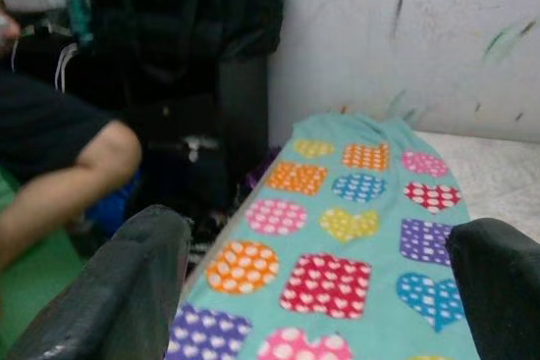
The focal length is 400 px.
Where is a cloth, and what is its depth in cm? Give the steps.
Position in the image: (64, 124)
Edge pixels: (6, 168), (43, 84)
Apparent span = √((43 - 6)² + (168 - 84)²) = 92 px
True span ≈ 19.2 cm
Depth = focal length · true span / apparent span = 400 · 19.2 / 92 = 83.5 cm
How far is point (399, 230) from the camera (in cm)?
77.2
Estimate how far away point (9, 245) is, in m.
0.818
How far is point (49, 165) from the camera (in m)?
0.815
